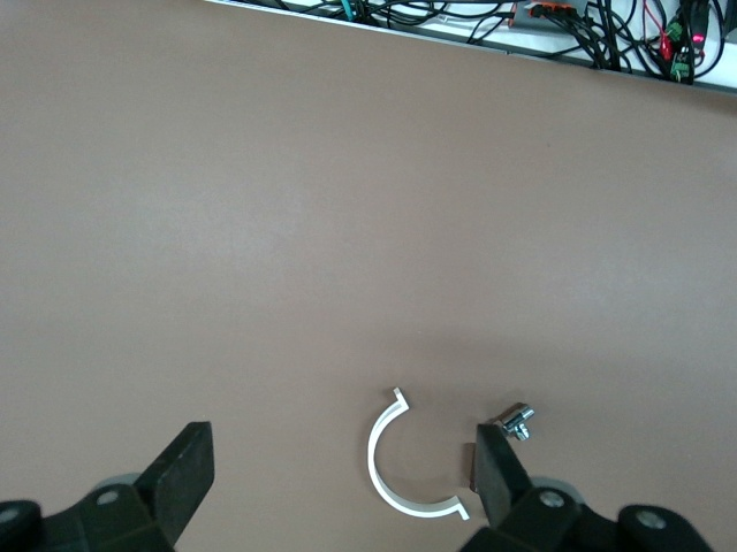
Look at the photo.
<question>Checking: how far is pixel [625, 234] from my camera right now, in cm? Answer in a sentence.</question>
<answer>Pixel [625, 234] is at a depth of 63.0 centimetres.</answer>
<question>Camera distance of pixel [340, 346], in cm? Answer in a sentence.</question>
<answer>Pixel [340, 346] lies at roughly 61.8 centimetres from the camera.</answer>
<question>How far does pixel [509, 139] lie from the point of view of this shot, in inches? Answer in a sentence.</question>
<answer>From the viewpoint of this photo, pixel [509, 139] is 24.5 inches away.</answer>
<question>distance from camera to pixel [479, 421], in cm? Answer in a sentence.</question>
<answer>The depth of pixel [479, 421] is 62.5 centimetres.</answer>
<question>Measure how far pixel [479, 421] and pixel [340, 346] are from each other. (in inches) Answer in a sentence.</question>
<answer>The segment joining pixel [479, 421] and pixel [340, 346] has a length of 8.7 inches.</answer>
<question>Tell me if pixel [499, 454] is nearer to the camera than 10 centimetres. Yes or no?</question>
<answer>No.</answer>
